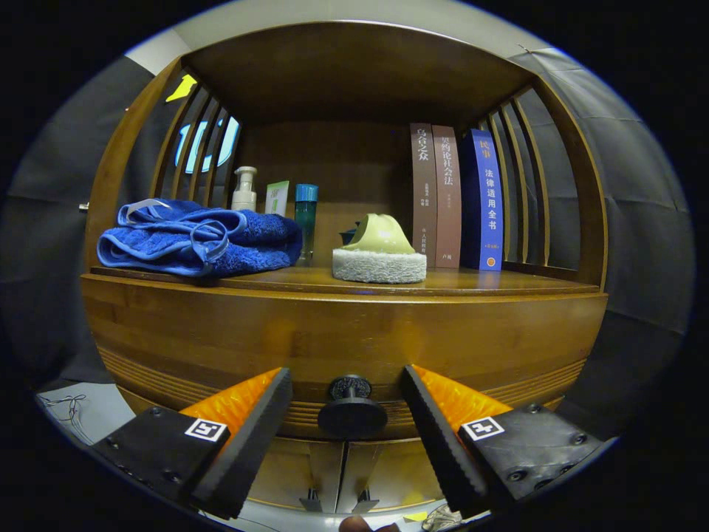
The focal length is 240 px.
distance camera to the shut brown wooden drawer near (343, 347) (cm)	13.1
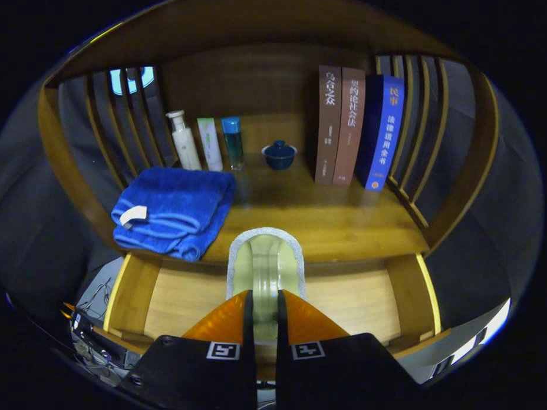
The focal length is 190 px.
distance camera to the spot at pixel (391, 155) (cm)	29.8
